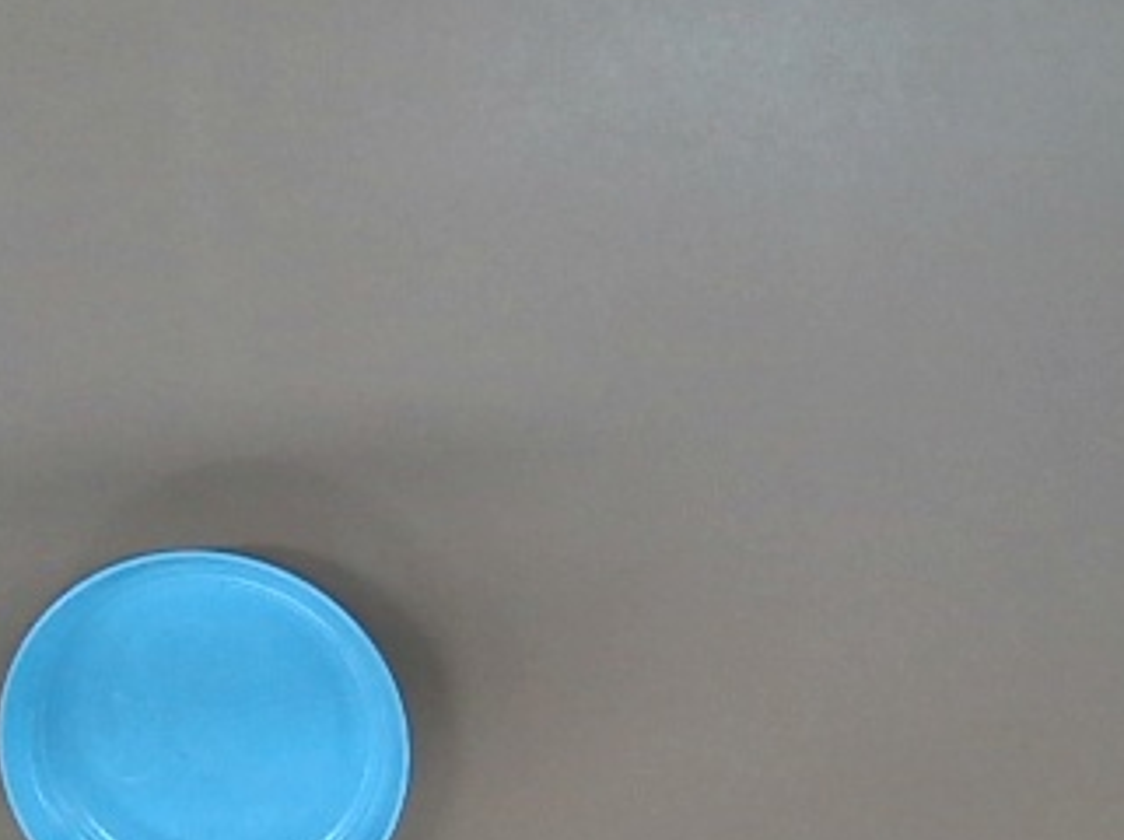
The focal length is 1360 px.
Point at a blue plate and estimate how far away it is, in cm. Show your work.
Position in the image: (208, 757)
Endpoints: (1, 747), (407, 747)
Apparent span = 407 - 1 = 406 px
Real span ≈ 19.6 cm
Distance = focal length × real span / apparent span = 1360 × 19.6 / 406 = 65.7 cm
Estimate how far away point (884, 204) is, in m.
0.61
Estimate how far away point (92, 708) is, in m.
0.67
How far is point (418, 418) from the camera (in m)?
0.64
